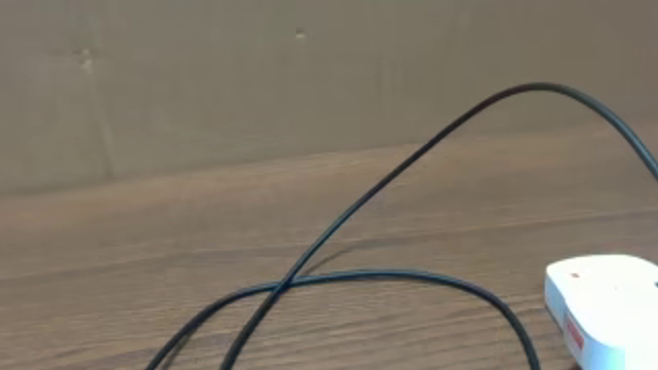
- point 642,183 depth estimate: 52 centimetres
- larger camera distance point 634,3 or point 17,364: point 634,3
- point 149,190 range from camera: 61 centimetres
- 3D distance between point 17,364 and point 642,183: 46 centimetres
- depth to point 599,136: 61 centimetres
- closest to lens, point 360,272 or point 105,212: point 360,272
